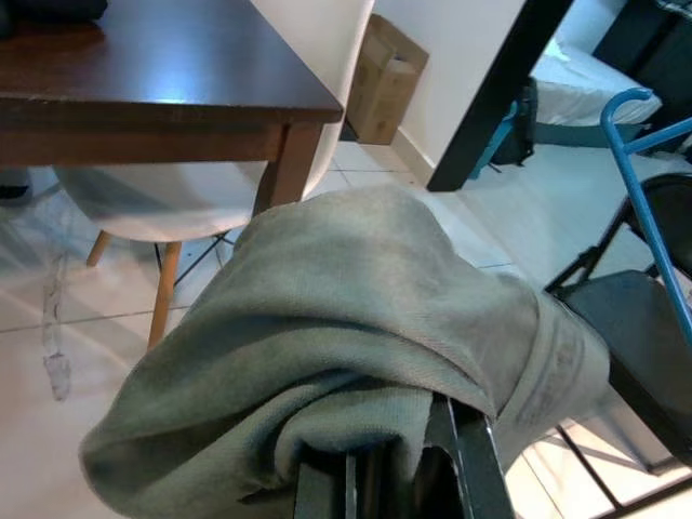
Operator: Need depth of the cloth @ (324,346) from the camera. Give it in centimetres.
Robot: 7.6 cm
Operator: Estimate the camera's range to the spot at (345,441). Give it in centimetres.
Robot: 6.8 cm
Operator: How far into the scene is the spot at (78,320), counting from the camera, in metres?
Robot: 1.034 m
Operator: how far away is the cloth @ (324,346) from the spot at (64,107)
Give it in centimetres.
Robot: 38.6 cm
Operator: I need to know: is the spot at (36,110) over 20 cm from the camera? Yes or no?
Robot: yes
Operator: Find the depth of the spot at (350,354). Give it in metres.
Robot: 0.074 m
